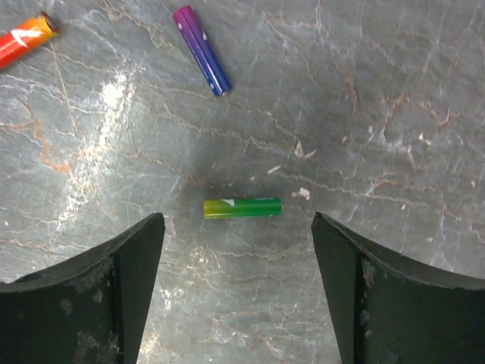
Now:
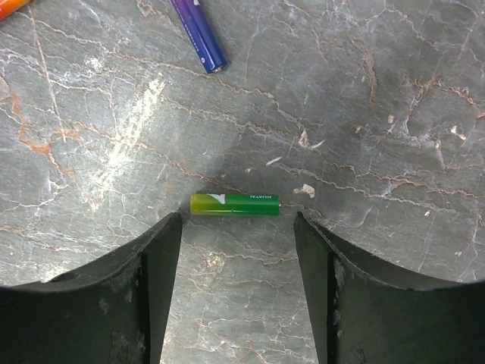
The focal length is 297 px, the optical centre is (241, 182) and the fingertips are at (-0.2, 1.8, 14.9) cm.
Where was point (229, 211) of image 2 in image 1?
[238, 214]
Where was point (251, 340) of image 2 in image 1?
[259, 329]
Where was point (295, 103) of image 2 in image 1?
[290, 119]
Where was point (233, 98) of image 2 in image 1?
[238, 116]
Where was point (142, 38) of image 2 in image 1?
[156, 67]
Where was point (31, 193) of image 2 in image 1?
[53, 210]
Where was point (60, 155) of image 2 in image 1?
[80, 173]
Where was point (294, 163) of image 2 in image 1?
[291, 170]
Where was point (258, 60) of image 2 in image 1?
[257, 83]
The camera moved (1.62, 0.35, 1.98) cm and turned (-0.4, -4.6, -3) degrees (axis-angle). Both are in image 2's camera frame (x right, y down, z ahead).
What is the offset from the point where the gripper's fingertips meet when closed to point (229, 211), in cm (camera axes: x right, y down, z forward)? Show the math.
Same point in image 1: (238, 214)
Lens distortion: small
Corrected for the turn = (238, 214) rotated by (0.4, 4.6, 3) degrees = (260, 212)
Shift in x = 260 − 229 = 31 px
Pixels from centre = 260 − 241 = 19 px
Depth = (focal length × move right − pixels from centre × move ahead) / shift = (297 × 1.62 − 19 × 1.98) / 31 = (481.14 − 37.62) / 31 = 443.52 / 31 = 14.3 cm
Right of the camera = (x − centre x) × depth / focal length = (229 − 241) × 14.3 / 297 = -0.6 cm
Down from the camera = (y − centre y) × depth / focal length = (211 − 182) × 14.3 / 297 = 1.4 cm
From the fingertips = (right, down, depth) − fingertips = (-0.6, 1.4, 14.3) − (-0.2, 1.8, 14.9) = (-0.4, -0.4, -0.6) cm
Between the fingers? yes
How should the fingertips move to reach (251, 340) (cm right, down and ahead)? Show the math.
Same point in image 1: (259, 329)
Lens distortion: small
Corrected for the turn = (259, 329) rotated by (0.4, 4.6, 3) degrees = (275, 329)
Shift in x = 275 − 251 = 24 px
Pixels from centre = 275 − 241 = 34 px
Depth = (focal length × move right − pixels from centre × move ahead) / shift = (297 × 1.62 − 34 × 1.98) / 24 = (481.14 − 67.32) / 24 = 413.82 / 24 = 17.2 cm
Right of the camera ≈ 0.6 cm
Down from the camera ≈ 9.3 cm
From the fingertips = (right, down, depth) − fingertips = (0.6, 9.3, 17.2) − (-0.2, 1.8, 14.9) = (0.8, 7.5, 2.3) cm
Between the fingers? no
